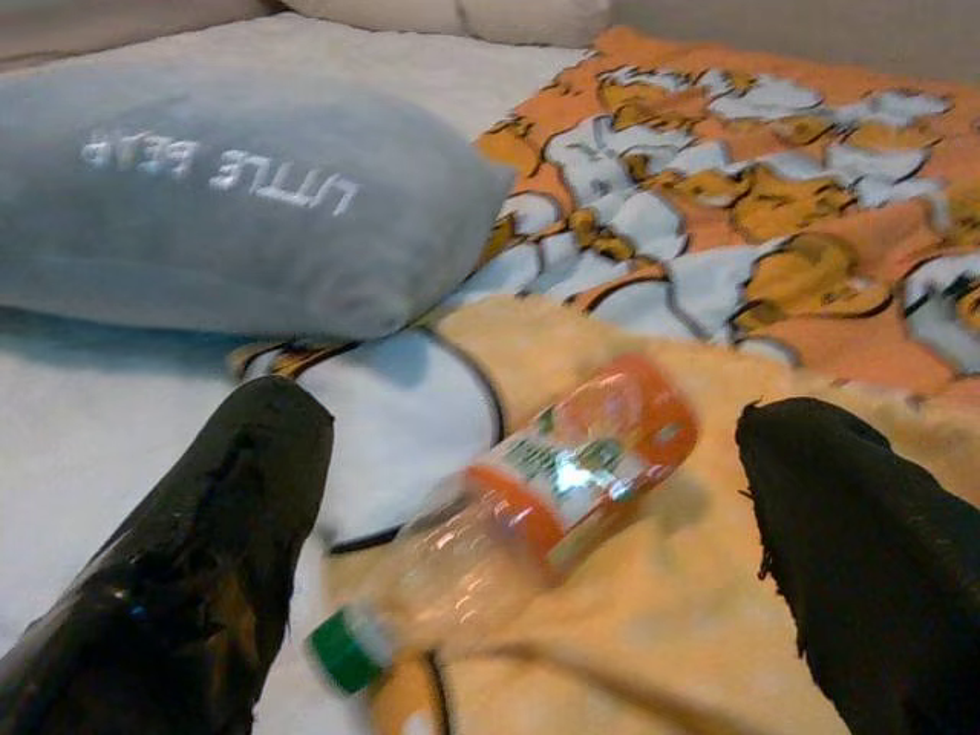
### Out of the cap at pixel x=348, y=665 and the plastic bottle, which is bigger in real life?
The plastic bottle.

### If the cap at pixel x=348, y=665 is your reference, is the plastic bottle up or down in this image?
Up.

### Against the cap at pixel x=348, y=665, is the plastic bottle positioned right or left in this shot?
Right.

